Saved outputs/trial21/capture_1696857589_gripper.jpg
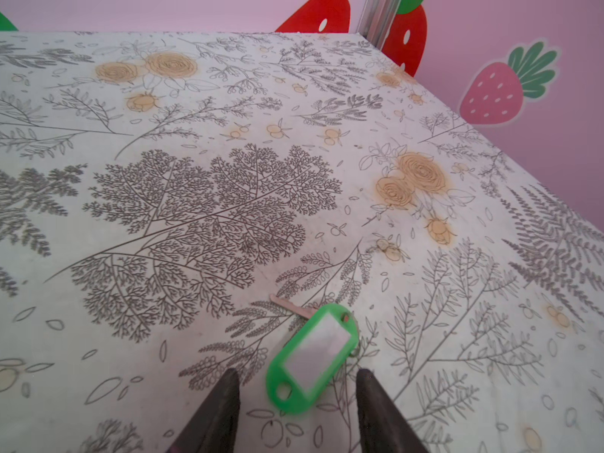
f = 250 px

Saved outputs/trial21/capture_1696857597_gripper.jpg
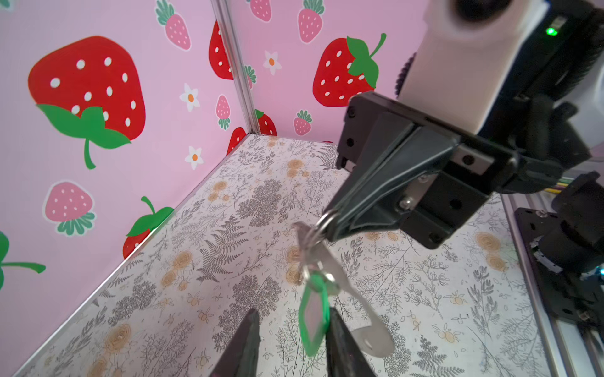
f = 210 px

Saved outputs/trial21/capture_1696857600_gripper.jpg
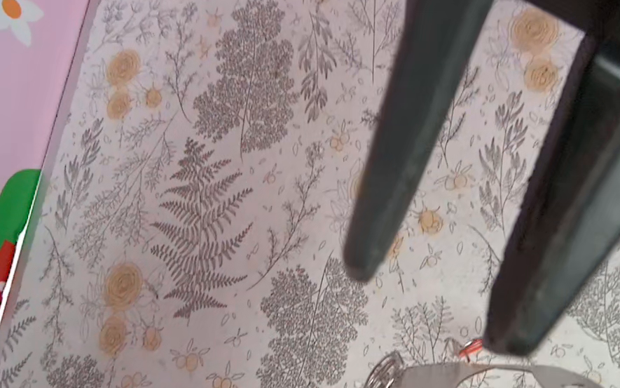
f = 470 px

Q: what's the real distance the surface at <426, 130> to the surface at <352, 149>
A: 356 millimetres
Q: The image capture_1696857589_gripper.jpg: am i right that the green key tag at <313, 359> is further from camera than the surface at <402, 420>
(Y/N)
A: Y
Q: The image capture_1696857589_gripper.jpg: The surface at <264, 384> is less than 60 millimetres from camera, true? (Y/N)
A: N
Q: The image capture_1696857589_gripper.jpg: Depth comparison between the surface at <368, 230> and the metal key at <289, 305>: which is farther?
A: the surface at <368, 230>
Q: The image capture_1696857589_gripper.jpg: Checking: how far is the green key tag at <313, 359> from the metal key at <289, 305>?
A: 25 millimetres
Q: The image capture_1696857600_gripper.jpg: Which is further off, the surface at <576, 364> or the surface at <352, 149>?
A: the surface at <352, 149>
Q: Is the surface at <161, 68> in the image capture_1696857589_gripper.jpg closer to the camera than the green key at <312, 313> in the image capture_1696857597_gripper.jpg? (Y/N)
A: N
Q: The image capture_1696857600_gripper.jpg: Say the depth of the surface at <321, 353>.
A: 361 millimetres
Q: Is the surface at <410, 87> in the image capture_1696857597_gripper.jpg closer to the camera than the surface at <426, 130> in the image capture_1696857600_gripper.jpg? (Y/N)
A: N
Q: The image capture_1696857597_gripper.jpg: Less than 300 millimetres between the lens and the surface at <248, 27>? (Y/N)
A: N
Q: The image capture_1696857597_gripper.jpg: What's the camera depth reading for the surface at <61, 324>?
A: 400 millimetres
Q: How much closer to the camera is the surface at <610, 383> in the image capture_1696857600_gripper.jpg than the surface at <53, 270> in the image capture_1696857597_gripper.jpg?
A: 103 millimetres
